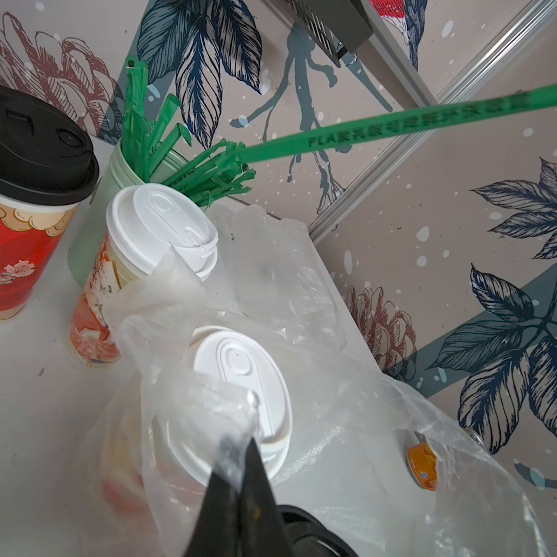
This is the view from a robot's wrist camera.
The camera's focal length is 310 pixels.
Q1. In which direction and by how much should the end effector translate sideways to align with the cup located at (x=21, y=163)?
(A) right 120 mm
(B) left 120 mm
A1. B

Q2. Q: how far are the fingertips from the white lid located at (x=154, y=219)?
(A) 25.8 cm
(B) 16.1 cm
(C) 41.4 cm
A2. B

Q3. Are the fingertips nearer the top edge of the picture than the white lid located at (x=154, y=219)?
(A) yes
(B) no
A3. B

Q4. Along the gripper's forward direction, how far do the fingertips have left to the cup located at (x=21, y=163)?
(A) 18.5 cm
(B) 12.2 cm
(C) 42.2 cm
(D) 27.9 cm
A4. B

